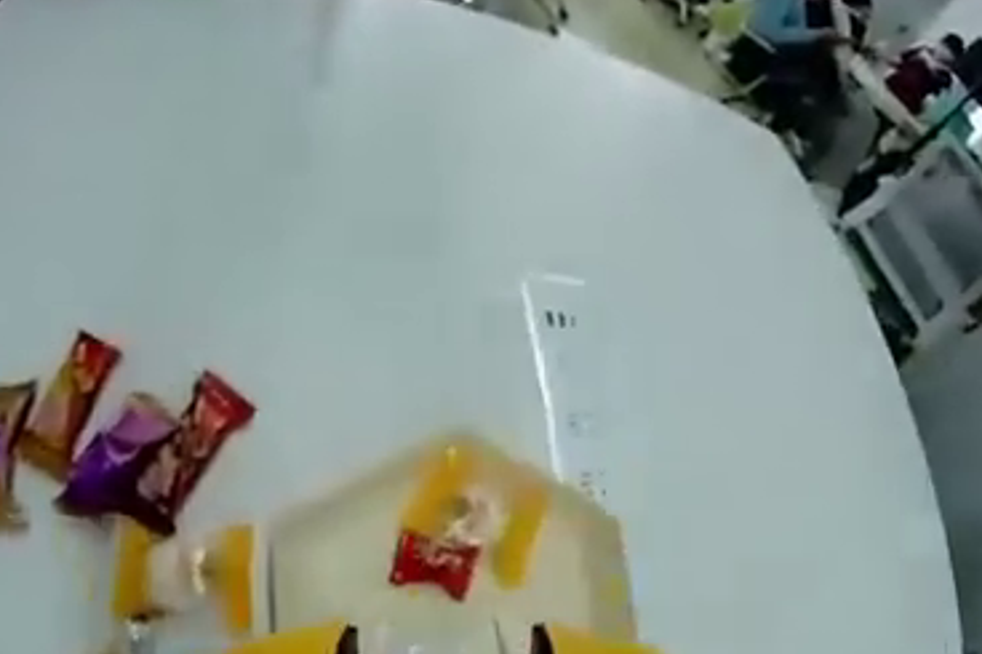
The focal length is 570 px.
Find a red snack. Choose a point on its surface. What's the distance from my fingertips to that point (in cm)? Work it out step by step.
Where the fingertips would meet: at (491, 592), depth ≈ 12.8 cm
Red snack: at (444, 564), depth ≈ 28.9 cm
Forward = object depth - fingertip depth = 28.9 - 12.8 = 16.1 cm
Right of the fingertips ≈ -1.1 cm
Down from the fingertips ≈ 5.3 cm
Total distance = √(forward² + right² + down²) = √(16.1² + (-1.1)² + 5.3²) = 17.0 cm
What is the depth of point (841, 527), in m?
0.43
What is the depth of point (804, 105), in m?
1.70
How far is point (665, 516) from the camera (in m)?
0.37
